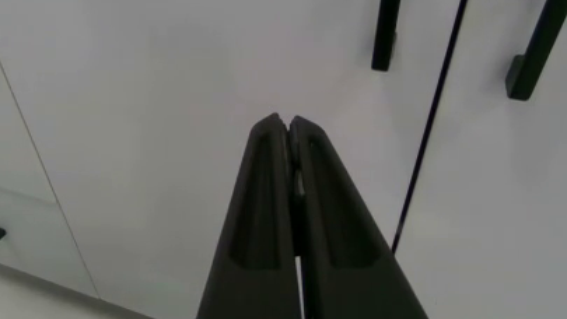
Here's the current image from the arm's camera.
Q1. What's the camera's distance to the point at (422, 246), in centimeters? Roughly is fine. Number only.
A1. 35

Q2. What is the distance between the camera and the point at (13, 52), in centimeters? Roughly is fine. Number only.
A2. 39

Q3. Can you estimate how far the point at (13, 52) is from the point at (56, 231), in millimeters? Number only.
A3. 275

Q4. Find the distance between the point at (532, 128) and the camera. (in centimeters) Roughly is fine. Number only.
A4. 26

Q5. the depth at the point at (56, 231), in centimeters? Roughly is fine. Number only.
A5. 58

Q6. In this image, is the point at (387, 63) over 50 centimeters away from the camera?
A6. no

